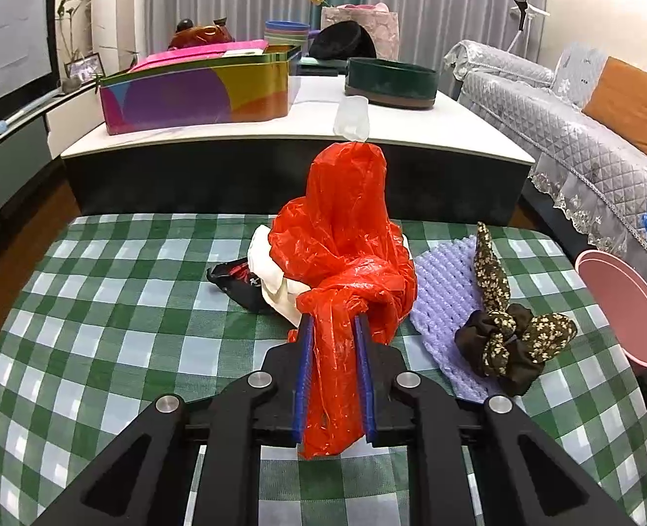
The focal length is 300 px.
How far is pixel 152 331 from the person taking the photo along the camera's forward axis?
220 mm

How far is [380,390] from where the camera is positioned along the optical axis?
7.5 cm

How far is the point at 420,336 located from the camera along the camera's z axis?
9.08 inches

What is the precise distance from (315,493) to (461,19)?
2.419 m

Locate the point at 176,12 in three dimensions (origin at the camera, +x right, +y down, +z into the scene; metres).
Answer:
(-1.032, -1.669, 1.329)

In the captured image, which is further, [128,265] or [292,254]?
[128,265]

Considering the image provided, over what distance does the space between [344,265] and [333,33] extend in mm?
674

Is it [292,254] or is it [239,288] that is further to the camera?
[239,288]

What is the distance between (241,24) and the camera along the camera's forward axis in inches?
58.18

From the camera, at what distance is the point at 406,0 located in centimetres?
137.2

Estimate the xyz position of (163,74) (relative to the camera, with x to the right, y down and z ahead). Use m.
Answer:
(-0.174, -0.197, 0.243)

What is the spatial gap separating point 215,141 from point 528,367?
32.7 cm

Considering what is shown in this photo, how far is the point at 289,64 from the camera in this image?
28.5 centimetres

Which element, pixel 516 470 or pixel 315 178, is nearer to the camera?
pixel 516 470

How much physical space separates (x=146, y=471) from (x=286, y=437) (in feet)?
0.114

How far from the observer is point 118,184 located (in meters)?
0.294

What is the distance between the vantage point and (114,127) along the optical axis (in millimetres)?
279
